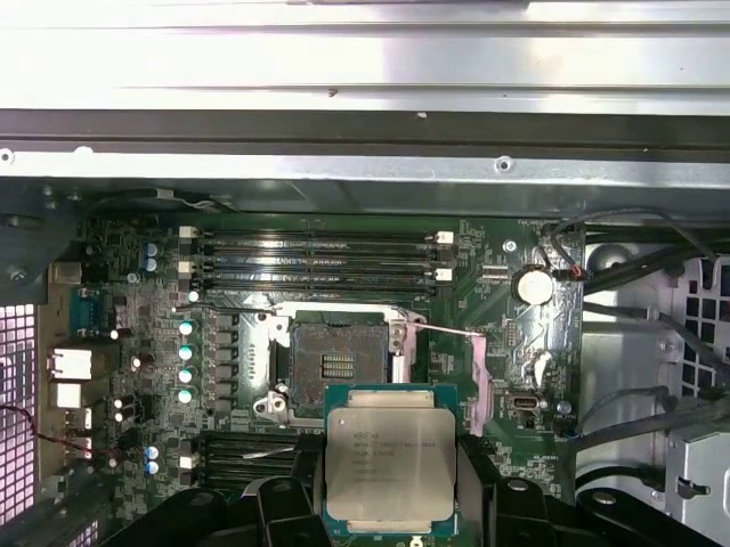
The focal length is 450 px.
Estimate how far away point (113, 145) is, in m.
0.124
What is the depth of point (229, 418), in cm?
27.8
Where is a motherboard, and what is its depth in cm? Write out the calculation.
Location: (226, 319)
Edges: (56, 375), (580, 342)
Apparent size = sqrt((580 - 56)**2 + (375 - 342)**2) = 525 px
True size ~ 30.3 cm
Distance from the camera = focal length * true size / apparent size = 450 * 30.3 / 525 = 26.0 cm
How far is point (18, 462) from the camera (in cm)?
23.6
